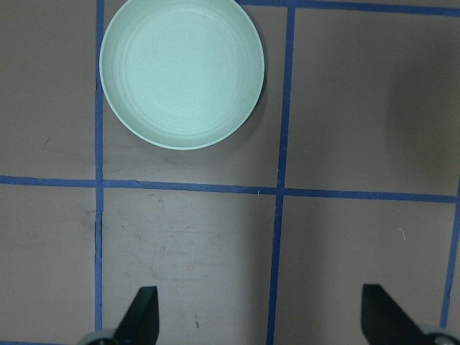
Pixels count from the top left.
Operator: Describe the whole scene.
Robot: A pale, round plate sits toward the upper left on a flat grey-brown surface divided into a grid by dark blue lines. The rest of the surface is mostly empty, and two dark gripper fingers poke in at the bottom edge.
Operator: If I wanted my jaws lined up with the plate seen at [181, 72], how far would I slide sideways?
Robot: Left by 0.077 m
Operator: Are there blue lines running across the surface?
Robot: Yes, there are.
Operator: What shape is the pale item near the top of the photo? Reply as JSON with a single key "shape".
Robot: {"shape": "round"}
